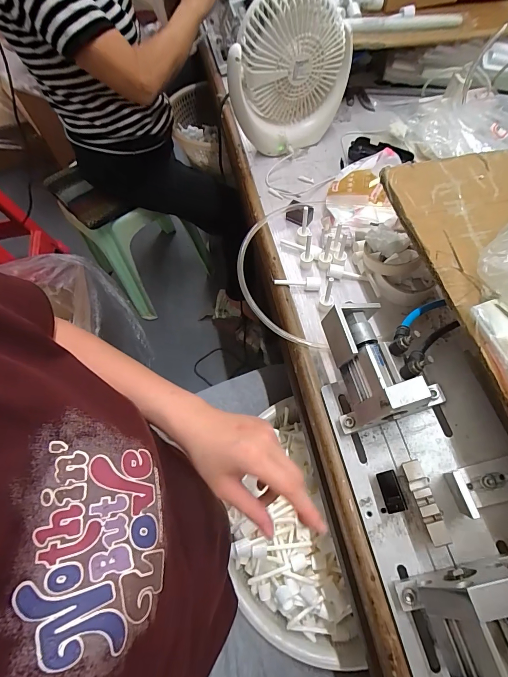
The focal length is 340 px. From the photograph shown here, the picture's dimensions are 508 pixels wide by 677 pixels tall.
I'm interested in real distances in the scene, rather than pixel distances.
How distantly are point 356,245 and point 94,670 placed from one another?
50.2 centimetres

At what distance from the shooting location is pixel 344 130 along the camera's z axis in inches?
25.46

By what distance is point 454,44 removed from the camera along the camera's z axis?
0.601m

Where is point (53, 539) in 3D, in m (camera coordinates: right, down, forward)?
(-0.109, 0.112, 0.199)

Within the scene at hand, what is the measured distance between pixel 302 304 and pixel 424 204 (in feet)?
0.634

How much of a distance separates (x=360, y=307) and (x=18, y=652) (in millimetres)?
347

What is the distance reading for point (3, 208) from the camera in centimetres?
121.4

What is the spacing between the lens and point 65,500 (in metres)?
0.210

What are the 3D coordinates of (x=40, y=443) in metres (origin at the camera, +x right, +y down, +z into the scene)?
(-0.122, 0.061, 0.210)

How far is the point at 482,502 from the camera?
0.939 feet

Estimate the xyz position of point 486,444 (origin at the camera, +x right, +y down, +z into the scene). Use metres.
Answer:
(0.231, 0.104, 0.306)

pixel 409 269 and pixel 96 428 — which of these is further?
pixel 409 269

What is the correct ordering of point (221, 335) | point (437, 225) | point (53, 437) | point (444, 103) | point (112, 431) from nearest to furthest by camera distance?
point (53, 437) < point (112, 431) < point (437, 225) < point (444, 103) < point (221, 335)

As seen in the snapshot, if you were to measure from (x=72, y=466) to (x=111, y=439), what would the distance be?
2.7 cm

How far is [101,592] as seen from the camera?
0.200 meters

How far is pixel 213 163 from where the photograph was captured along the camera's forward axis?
3.191 feet

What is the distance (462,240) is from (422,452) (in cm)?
22.2

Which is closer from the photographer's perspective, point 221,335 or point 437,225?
point 437,225

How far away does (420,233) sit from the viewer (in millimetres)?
334

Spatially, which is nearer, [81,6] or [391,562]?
[391,562]

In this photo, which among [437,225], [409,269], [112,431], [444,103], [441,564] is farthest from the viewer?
[444,103]

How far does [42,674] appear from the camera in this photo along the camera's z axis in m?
0.161

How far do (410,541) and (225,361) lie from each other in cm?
94.8
